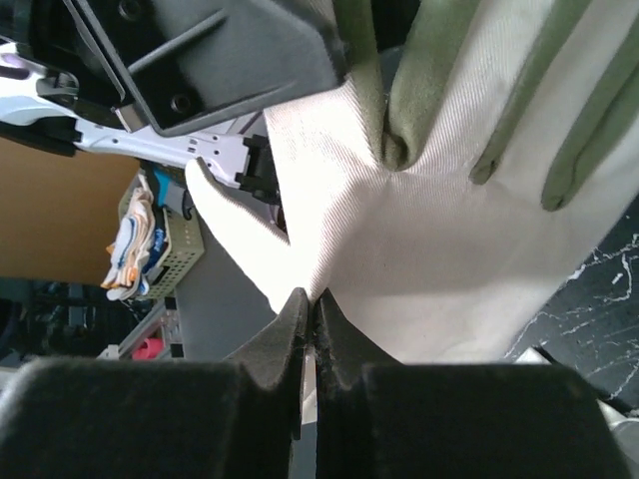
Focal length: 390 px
Can you tell how far the spot at <600, 263> is from the camera (meters)? Tell me briefly.
The spot at <600, 263> is at a depth of 0.348 m.

distance from camera to the spot at <425, 178> (meters)? Use a full sentence.
The spot at <425, 178> has a depth from the camera of 0.126 m.

Need depth of the spot at <445, 158> from the camera. Measure in meters. Use a full sentence.
In this image, the depth of the spot at <445, 158> is roughly 0.123 m.

Is the spot at <619, 404> out past 0.14 m from the camera? Write 1 for yes and 0 for no.
1

Measure the spot at <445, 158> to the spot at <600, 263>, straight line. Measure in meters. Reply in plain English.
Straight-line distance, the spot at <445, 158> to the spot at <600, 263>: 0.314 m.

